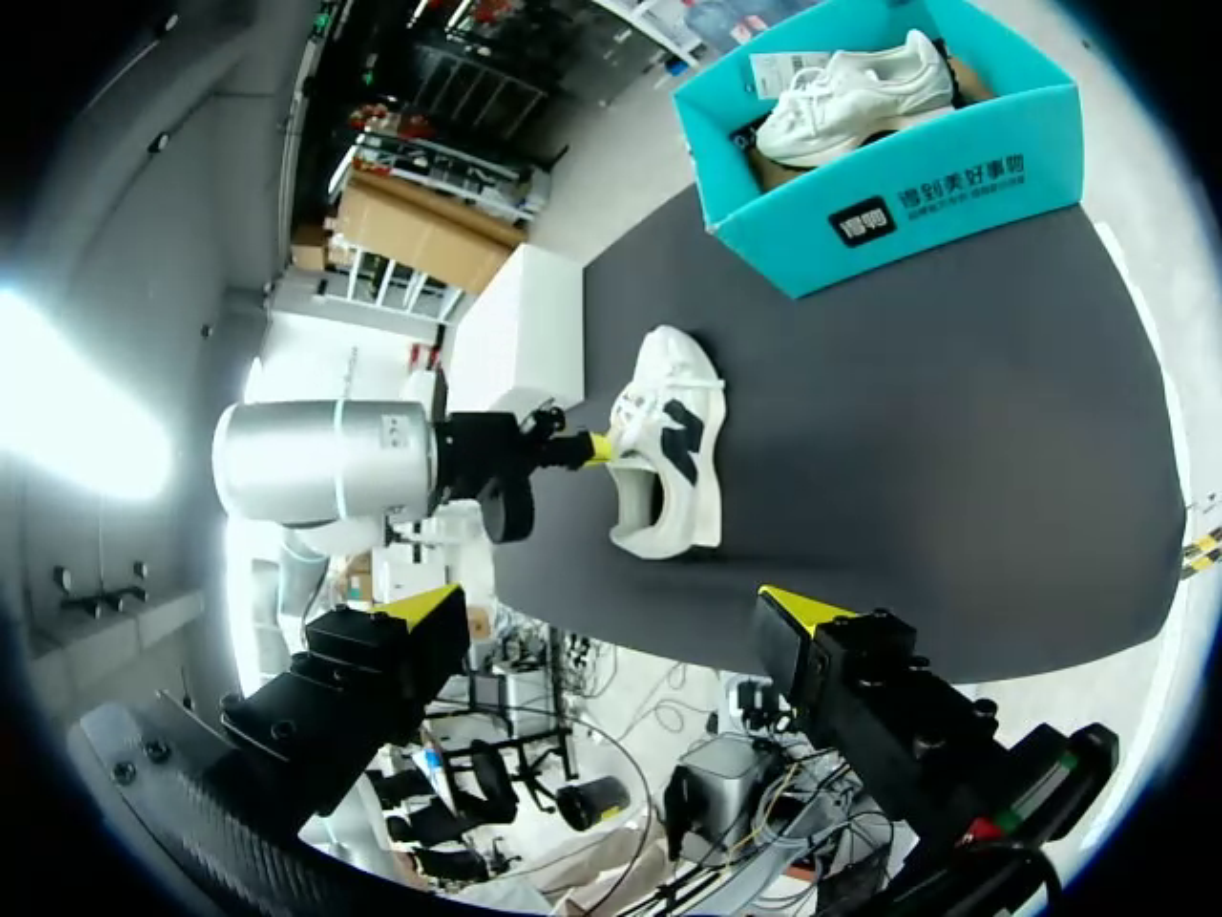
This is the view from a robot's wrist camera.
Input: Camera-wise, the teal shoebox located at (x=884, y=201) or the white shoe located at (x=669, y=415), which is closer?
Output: The teal shoebox
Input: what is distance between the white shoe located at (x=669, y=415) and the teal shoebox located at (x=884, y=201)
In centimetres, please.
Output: 31.6 centimetres
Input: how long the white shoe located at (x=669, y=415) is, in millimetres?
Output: 274 millimetres
